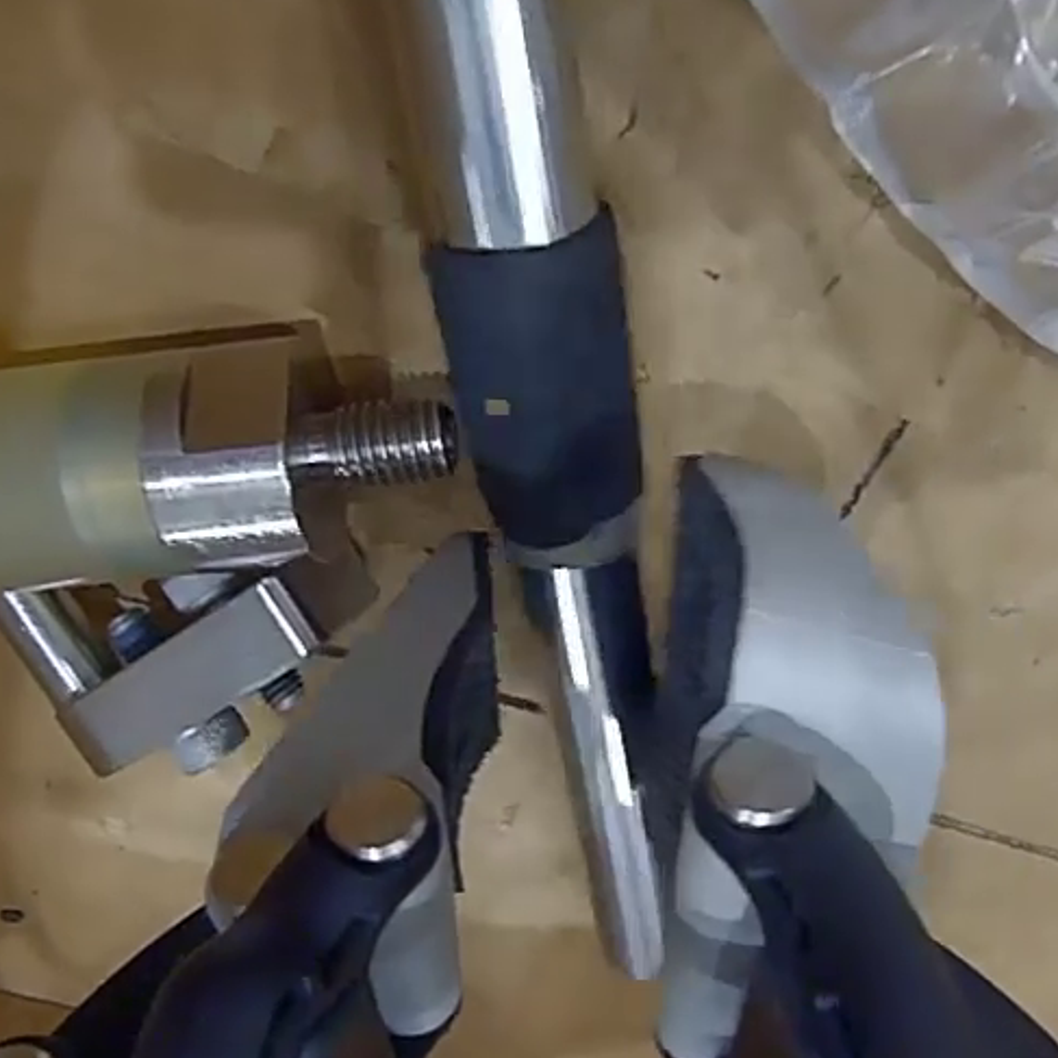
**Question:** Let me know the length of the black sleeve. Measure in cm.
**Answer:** approx. 3.3 cm

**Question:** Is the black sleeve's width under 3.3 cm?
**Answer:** yes

